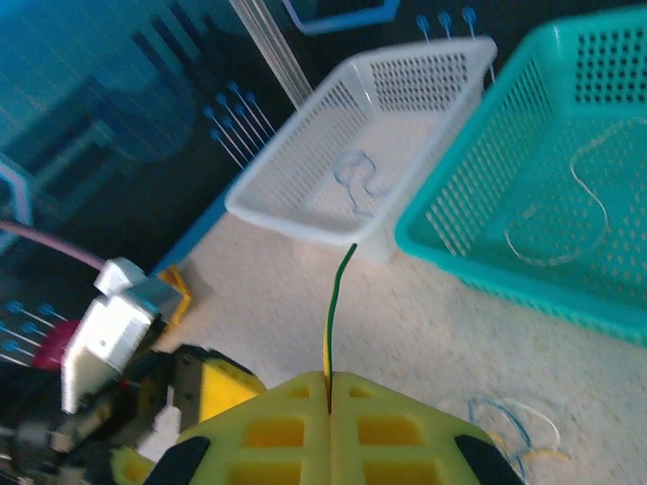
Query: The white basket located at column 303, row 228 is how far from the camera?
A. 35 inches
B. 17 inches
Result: B.
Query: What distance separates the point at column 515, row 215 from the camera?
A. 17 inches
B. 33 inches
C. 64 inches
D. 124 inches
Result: A.
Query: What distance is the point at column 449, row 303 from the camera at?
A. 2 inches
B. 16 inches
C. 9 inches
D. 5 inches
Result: B.
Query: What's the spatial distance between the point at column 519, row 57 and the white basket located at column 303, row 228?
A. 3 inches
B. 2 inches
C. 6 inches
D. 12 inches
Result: D.
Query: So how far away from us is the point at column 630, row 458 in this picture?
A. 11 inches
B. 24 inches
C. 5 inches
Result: A.
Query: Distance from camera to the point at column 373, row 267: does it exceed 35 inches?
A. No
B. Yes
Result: A.
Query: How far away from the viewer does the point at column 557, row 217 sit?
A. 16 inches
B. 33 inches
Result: A.
